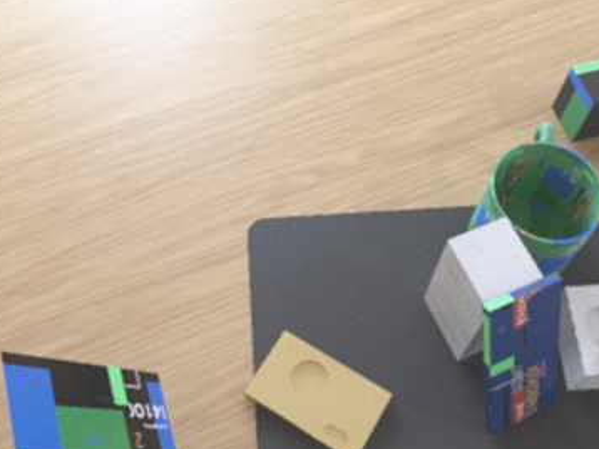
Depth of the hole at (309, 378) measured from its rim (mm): 4
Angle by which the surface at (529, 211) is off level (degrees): 0
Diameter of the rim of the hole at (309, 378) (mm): 25
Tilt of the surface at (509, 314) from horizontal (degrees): 63
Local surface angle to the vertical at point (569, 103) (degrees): 0
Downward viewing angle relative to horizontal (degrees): 63
